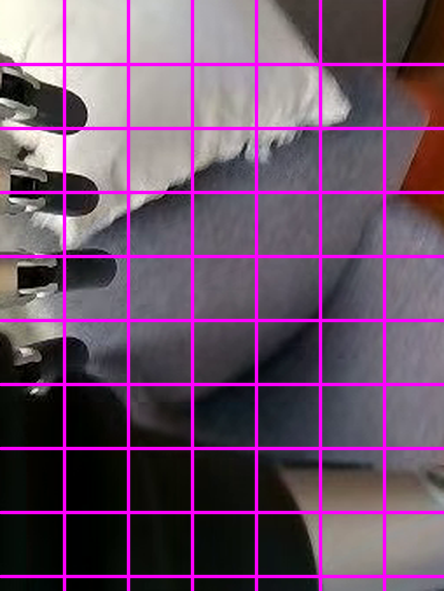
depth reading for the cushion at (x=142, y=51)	53.6 centimetres
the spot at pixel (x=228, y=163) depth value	66.0 centimetres
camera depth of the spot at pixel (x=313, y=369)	111.2 centimetres
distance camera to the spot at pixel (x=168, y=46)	54.3 centimetres
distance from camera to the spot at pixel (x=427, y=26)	121.6 centimetres
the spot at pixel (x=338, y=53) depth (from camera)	111.7 centimetres
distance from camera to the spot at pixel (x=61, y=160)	53.2 centimetres
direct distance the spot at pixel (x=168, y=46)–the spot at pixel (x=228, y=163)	16.6 centimetres
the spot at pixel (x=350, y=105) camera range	71.8 centimetres
